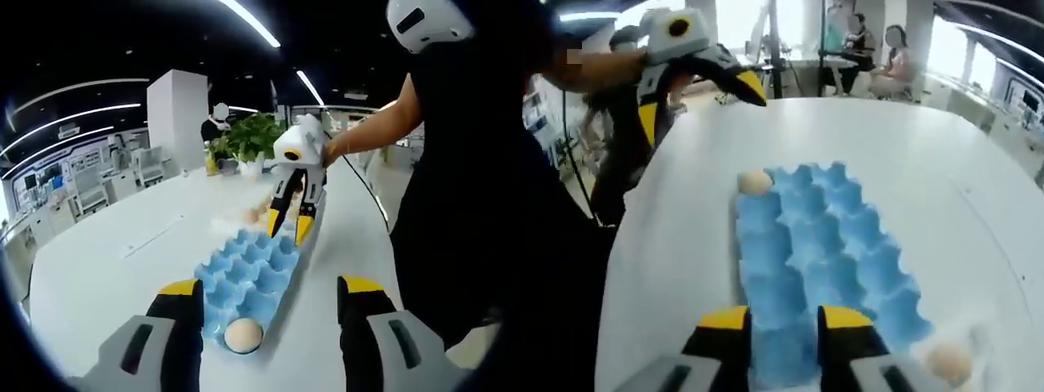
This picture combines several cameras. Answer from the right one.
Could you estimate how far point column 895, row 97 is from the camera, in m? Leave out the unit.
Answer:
1.834
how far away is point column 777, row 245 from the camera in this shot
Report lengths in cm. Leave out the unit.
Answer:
18.9
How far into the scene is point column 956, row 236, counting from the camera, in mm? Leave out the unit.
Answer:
212
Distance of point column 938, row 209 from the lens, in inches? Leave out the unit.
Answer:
9.9
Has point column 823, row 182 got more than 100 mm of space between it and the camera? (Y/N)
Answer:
Y.
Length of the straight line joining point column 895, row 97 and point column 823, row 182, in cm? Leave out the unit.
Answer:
222.4
